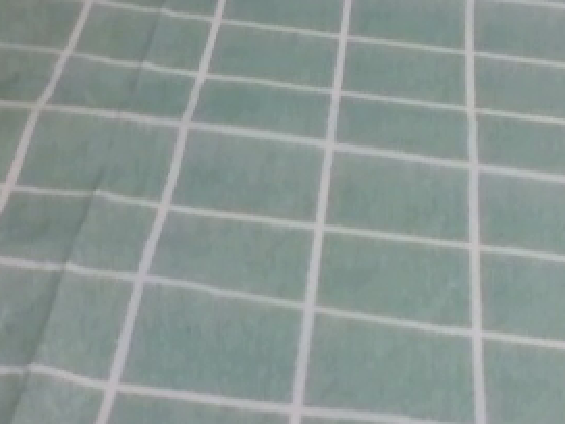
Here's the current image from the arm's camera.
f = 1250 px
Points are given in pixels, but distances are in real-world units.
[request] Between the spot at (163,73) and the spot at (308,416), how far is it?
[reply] 15.3 centimeters
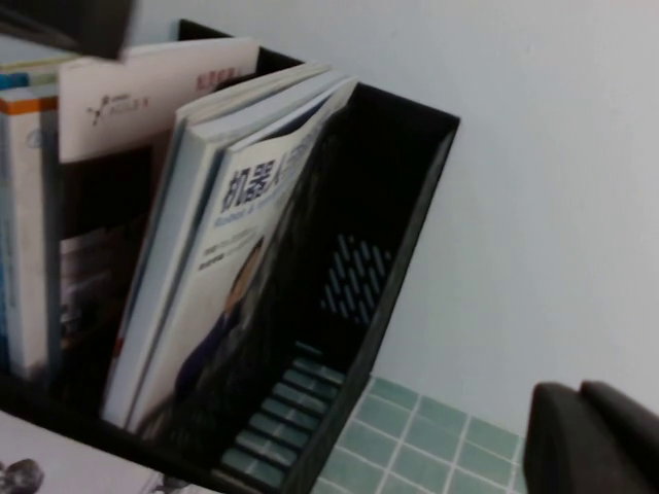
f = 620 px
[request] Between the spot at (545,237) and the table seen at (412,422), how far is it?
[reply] 19.4 centimeters
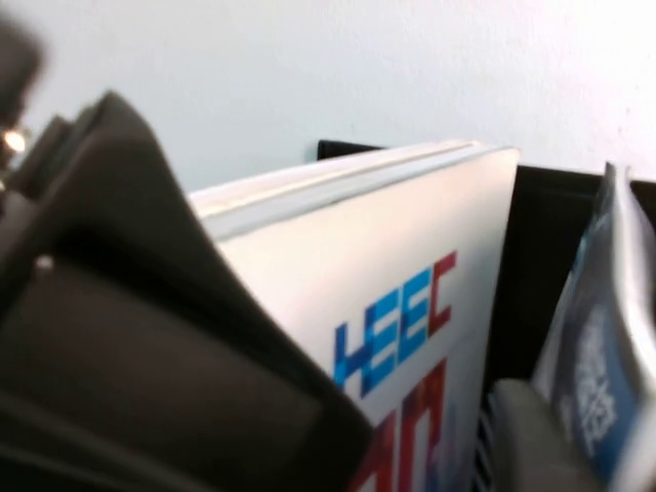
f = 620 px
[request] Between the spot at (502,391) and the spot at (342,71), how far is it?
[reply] 29.3 centimeters
